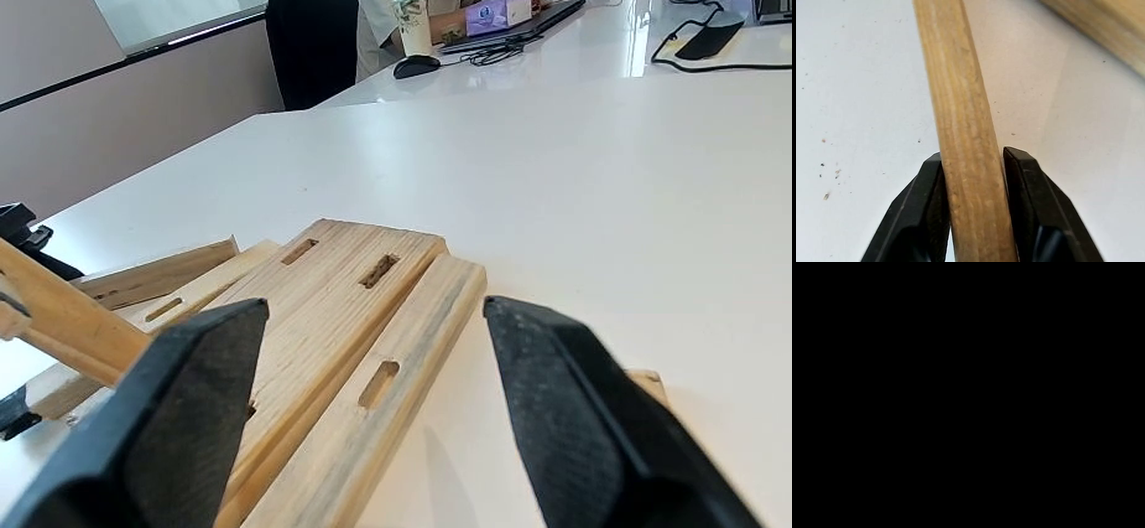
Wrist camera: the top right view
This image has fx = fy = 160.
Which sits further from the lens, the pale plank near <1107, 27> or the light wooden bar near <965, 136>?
The pale plank
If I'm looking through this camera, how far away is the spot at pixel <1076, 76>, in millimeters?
105 millimeters
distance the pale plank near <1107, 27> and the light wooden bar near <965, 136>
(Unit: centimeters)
10.8 centimeters
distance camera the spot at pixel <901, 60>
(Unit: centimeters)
10.0 centimeters
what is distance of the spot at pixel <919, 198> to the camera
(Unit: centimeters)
6.1 centimeters
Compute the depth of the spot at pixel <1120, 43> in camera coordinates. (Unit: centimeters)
9.8 centimeters
